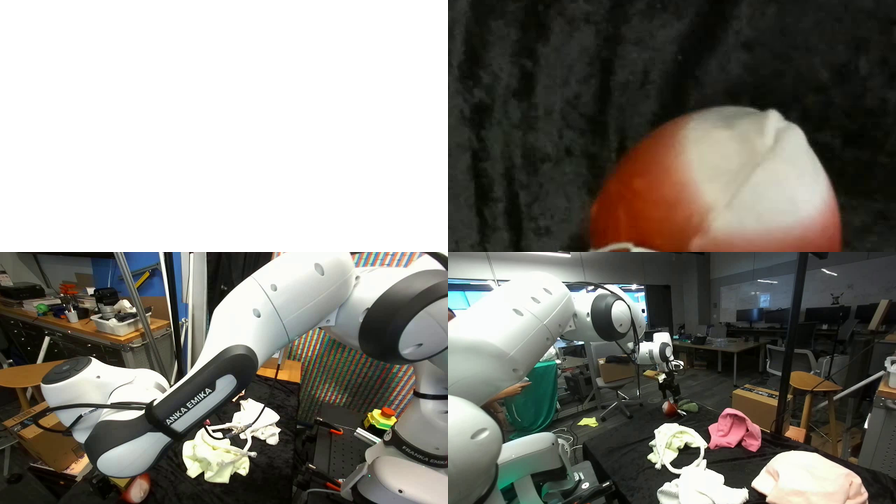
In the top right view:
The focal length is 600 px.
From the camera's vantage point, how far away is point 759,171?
16.7 cm

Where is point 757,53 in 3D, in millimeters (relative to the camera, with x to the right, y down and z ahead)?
(30, -25, 224)

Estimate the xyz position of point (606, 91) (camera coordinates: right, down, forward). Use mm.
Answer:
(-25, -13, 225)

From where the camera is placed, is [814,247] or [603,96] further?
[603,96]

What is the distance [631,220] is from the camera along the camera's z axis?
0.561ft

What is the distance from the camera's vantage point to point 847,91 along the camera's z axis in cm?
22.9

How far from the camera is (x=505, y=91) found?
0.223m

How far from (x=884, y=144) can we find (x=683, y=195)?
0.102 metres

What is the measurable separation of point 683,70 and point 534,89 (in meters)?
0.056

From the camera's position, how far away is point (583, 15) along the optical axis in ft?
0.716

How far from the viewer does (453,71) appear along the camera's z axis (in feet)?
0.721

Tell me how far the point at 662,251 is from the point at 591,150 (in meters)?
0.076

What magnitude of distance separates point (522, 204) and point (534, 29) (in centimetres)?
6.8

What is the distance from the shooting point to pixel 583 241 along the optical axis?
0.238m

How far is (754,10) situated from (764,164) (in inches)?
2.88

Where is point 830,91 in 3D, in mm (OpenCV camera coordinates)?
(57, -12, 229)

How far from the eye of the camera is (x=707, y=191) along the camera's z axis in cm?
16.6

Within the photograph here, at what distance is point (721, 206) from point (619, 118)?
0.076 m

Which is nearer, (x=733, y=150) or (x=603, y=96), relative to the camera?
(x=733, y=150)

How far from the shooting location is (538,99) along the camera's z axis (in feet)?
0.735
